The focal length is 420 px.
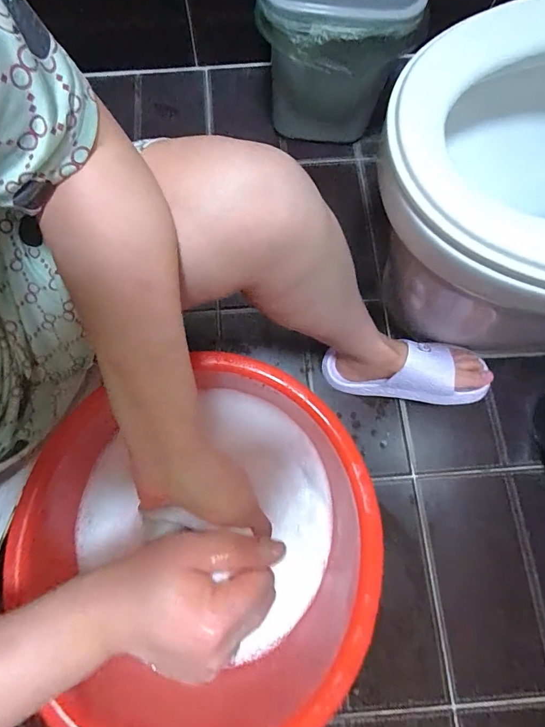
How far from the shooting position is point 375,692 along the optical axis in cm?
67.6

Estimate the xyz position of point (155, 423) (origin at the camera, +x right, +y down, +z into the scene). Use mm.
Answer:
(-79, 38, 286)

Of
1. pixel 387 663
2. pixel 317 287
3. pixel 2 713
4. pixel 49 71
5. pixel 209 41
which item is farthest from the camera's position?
pixel 209 41

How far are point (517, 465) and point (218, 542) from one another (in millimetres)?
628

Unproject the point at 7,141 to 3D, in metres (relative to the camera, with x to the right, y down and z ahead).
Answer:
(-0.152, -0.127, 0.218)

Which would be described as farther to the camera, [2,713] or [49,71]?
[2,713]

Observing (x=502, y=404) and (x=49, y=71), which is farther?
(x=502, y=404)

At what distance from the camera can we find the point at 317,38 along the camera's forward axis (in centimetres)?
55.1

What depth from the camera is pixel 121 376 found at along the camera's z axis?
0.290m

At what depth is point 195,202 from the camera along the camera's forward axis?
12.11 inches

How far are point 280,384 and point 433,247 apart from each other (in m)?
0.198

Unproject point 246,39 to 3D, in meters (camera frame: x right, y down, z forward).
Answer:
(-0.057, -0.691, 0.804)

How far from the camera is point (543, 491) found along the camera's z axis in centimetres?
72.6

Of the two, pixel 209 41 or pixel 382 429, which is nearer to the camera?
pixel 382 429

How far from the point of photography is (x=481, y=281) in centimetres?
38.6

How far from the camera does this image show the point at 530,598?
71.3 centimetres

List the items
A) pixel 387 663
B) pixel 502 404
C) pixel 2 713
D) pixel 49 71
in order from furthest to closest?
pixel 502 404
pixel 387 663
pixel 2 713
pixel 49 71

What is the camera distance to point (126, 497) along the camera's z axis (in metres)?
0.530

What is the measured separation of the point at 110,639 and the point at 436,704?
59.9cm

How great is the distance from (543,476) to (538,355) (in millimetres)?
201

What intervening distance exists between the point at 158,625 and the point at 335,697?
0.683 feet

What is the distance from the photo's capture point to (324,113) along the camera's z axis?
2.773 feet

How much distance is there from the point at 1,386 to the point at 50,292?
0.357 feet
